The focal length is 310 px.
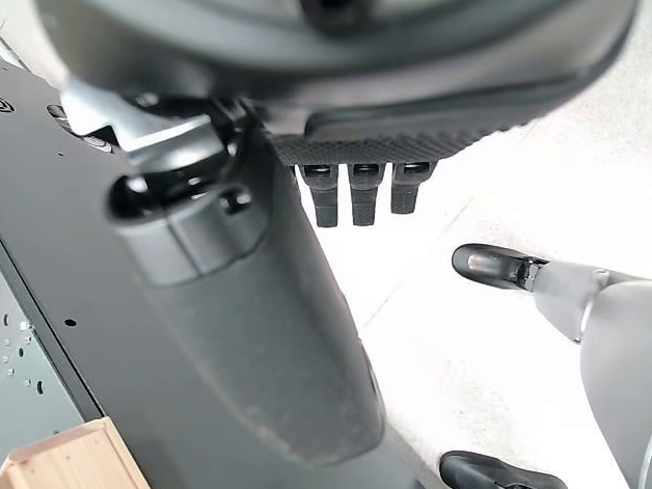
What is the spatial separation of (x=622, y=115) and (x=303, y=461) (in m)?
0.663

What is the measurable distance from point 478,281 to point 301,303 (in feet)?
1.787

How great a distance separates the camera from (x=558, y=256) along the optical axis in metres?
0.503

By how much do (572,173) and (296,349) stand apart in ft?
1.984

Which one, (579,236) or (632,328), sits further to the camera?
(579,236)

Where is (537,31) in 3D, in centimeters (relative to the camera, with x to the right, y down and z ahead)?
(3.0, -3.0, 4.6)

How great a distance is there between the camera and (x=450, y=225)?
22.13 inches

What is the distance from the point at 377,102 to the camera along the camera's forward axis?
54 millimetres

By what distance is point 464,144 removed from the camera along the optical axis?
0.078 meters

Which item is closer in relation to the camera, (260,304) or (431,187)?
(260,304)

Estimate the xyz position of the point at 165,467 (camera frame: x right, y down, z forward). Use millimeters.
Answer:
(-152, 211, 289)

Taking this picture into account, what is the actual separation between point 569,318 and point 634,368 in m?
0.147

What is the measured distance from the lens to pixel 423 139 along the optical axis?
7.3cm

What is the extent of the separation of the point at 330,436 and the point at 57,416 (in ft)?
1.129

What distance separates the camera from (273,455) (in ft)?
1.235

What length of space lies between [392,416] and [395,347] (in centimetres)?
12.7

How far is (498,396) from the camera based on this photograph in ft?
1.693

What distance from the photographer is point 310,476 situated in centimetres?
38.6

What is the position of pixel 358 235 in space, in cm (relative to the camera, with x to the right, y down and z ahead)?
(6.4, -1.8, 62.1)

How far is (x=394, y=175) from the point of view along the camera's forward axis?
137 mm

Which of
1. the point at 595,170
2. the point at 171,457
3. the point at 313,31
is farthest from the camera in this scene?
the point at 595,170

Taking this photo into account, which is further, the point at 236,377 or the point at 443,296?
the point at 443,296

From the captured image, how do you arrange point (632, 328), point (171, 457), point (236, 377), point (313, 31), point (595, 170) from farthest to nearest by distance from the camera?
point (595, 170)
point (171, 457)
point (632, 328)
point (236, 377)
point (313, 31)
